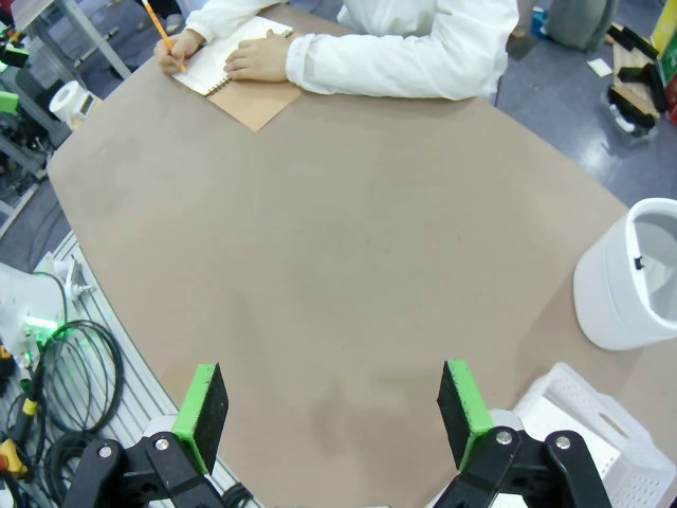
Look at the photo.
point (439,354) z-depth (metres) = 0.408
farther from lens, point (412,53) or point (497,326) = point (412,53)
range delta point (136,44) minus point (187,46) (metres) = 1.623
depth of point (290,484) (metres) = 0.382
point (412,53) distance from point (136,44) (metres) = 2.706
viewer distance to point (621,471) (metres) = 0.319
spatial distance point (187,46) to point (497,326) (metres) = 0.696
